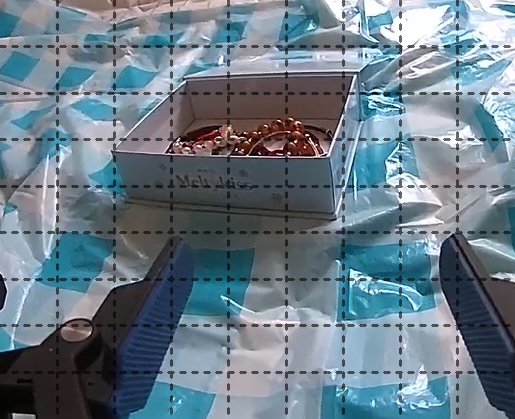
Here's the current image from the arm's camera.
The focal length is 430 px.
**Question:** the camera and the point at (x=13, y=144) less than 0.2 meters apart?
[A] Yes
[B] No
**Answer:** B

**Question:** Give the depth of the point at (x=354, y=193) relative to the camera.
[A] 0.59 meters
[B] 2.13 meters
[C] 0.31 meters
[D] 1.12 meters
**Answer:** C

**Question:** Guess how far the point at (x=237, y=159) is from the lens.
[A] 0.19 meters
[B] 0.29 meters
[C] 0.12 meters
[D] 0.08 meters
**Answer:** B

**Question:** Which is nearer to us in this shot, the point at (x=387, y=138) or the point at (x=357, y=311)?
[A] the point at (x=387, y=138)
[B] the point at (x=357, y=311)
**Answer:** B

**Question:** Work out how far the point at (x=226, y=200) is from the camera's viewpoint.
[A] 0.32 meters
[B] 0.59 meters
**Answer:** A

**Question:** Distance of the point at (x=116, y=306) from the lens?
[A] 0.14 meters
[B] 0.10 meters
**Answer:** B

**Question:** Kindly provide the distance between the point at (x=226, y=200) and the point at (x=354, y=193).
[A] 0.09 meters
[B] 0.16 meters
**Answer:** A

